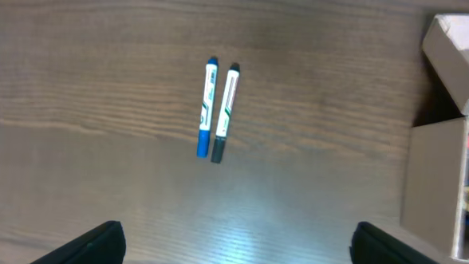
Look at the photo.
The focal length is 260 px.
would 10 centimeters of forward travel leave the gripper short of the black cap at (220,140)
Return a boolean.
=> True
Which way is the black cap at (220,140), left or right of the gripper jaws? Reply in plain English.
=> I'm going with left.
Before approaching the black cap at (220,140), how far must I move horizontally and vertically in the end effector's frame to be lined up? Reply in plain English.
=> Shift 2.1 centimeters to the left and 8.3 centimeters down.
